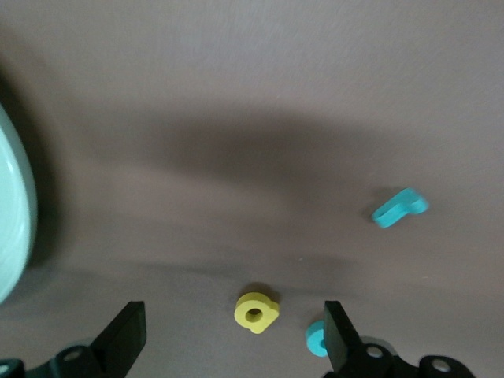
To aim the arm at the green plate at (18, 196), jog it 103mm to the left and 62mm up.
Relative to the camera, the green plate sits at a depth of 145mm.
